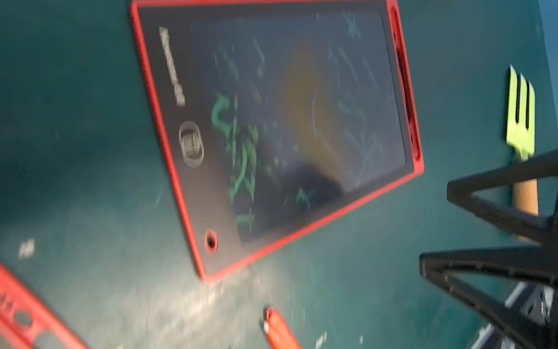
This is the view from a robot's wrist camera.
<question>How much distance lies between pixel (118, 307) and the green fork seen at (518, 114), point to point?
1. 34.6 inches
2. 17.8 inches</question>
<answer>2. 17.8 inches</answer>
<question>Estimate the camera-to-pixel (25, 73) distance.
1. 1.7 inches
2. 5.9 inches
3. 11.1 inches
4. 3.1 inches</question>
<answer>2. 5.9 inches</answer>
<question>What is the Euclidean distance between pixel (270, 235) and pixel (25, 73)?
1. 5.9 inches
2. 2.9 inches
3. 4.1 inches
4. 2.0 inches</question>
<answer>1. 5.9 inches</answer>
